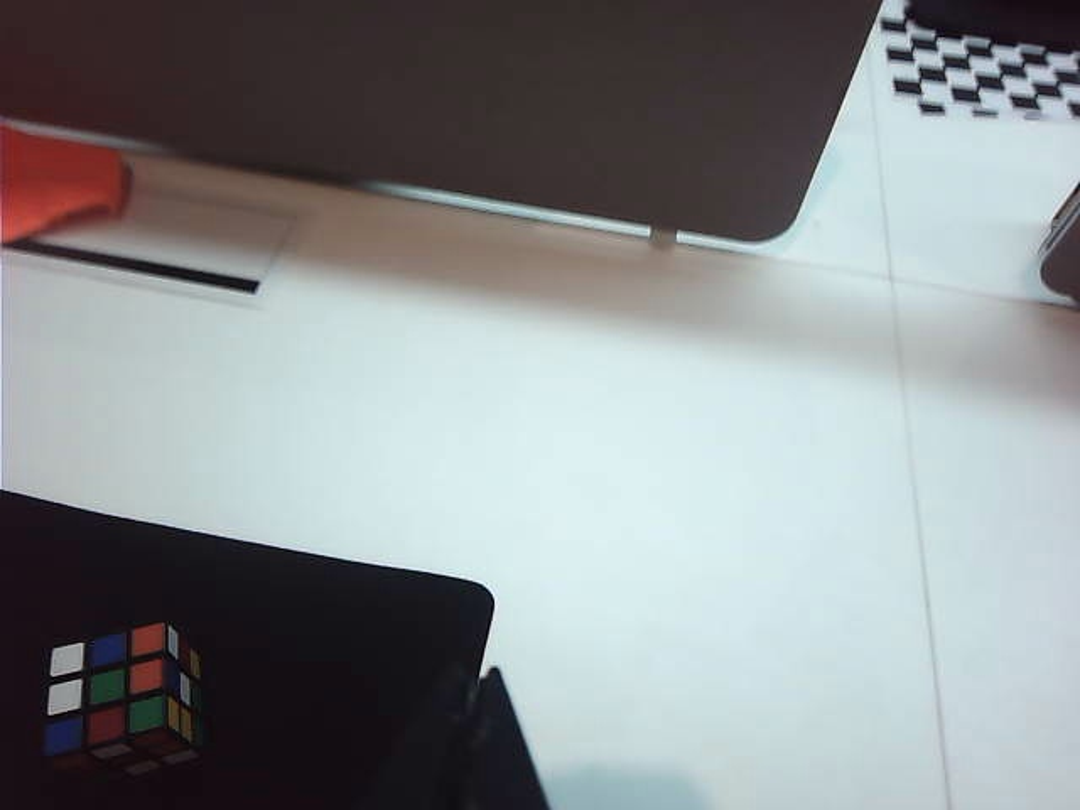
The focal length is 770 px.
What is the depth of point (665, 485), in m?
0.538
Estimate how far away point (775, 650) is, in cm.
47.3
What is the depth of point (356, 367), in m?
0.585
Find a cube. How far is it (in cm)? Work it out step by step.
Position in the image: (125, 691)
Endpoints: (123, 633), (123, 770)
Size in the image = 770 − 633 = 137 px
Actual size ≈ 6.9 cm
Depth = focal length × actual size / size in the image = 770 × 6.9 / 137 = 38.8 cm
